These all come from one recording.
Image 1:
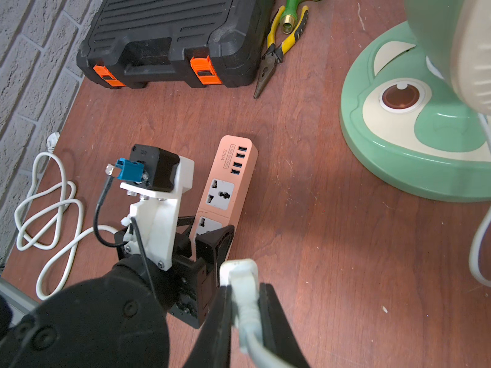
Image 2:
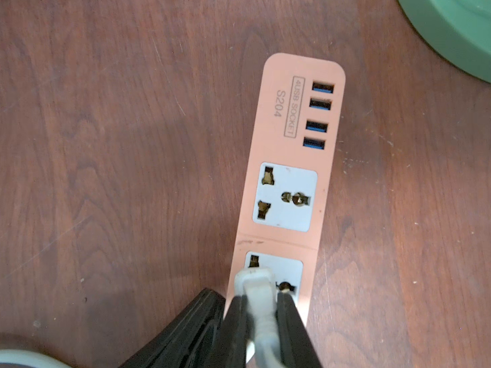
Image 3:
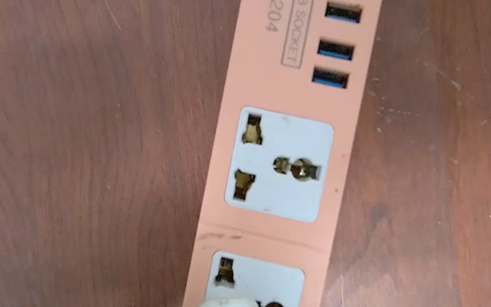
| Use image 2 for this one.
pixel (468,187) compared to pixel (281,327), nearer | pixel (281,327) |
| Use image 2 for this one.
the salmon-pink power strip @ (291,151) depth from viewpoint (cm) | 16 |
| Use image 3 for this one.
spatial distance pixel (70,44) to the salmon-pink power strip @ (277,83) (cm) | 11 |
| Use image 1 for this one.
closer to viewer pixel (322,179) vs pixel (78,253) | pixel (322,179) |
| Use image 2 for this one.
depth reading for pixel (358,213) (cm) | 16 |
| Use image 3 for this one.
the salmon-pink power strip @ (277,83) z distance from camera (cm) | 12 |
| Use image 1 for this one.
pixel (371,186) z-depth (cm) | 25 |
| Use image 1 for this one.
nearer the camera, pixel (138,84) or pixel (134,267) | pixel (134,267) |
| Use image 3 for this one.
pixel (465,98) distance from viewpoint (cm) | 16 |
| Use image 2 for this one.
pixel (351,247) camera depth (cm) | 16 |
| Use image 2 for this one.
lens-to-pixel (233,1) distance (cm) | 18 |
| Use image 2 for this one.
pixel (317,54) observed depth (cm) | 16 |
